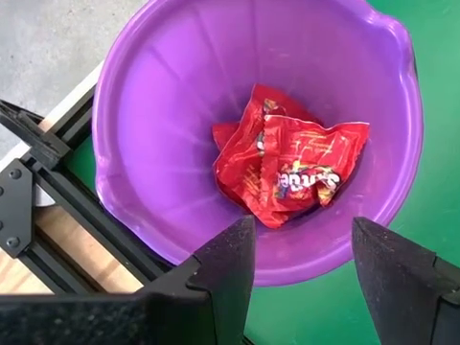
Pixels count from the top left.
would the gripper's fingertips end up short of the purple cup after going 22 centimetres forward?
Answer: no
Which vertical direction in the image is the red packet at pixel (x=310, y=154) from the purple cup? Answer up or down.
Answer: down
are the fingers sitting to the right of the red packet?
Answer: no
